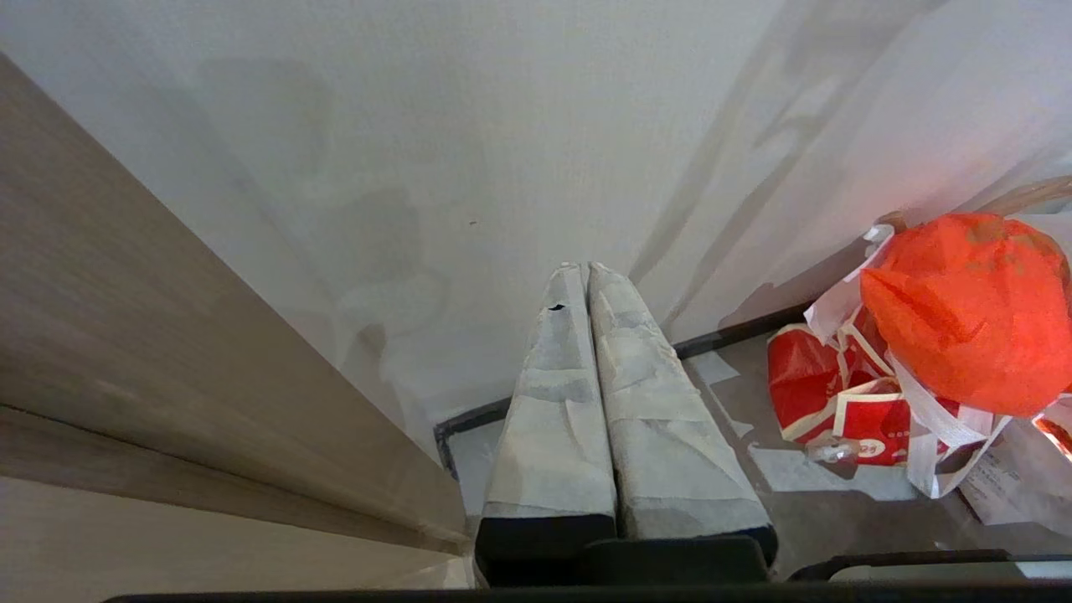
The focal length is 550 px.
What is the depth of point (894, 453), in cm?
55.7
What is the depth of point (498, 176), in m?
0.324
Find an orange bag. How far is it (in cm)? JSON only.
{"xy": [966, 290], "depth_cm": 46.8}
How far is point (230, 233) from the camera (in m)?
0.293
